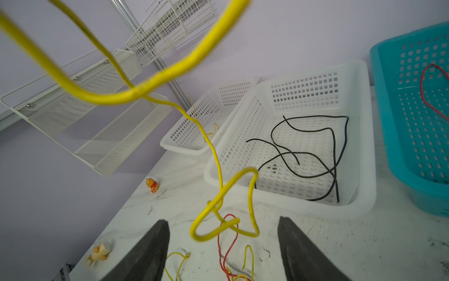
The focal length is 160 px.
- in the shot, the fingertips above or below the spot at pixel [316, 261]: Above.
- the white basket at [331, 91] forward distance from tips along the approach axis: 13.2 in.
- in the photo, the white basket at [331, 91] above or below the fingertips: Above.
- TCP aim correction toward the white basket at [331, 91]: Right by 11.0 in and up by 0.1 in.
